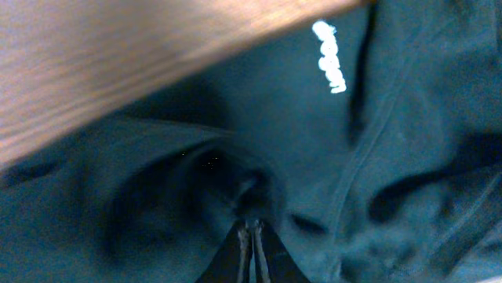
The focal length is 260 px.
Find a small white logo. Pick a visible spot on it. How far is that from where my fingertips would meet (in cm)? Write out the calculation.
Where the fingertips would meet: at (250, 232), depth ≈ 9.5 cm
Small white logo: at (325, 31), depth ≈ 17.0 cm
Ahead = object depth − fingertip depth = 17.0 − 9.5 = 7.5 cm
Right of the fingertips ≈ 4.9 cm
Down from the fingertips ≈ -10.8 cm
Distance = √(ahead² + right² + down²) = √(7.5² + 4.9² + (-10.8)²) = 14.0 cm
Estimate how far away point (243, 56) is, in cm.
16.5
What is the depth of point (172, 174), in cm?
15.2
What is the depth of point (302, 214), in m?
0.160
